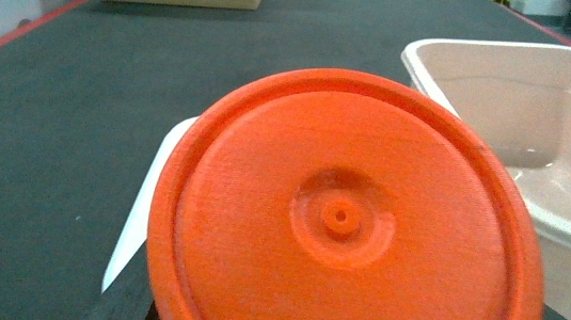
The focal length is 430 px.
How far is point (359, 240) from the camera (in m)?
0.064
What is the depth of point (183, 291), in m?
0.061
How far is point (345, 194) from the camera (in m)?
0.064
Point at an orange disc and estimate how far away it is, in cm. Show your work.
Position in the image: (334, 219)
Endpoints: (151, 213), (527, 213)
Span in the image = 527 − 151 = 376 px
True span ≈ 5.6 cm
Distance from the camera = focal length × true span ÷ span in the image = 430 × 5.6 ÷ 376 = 6.4 cm
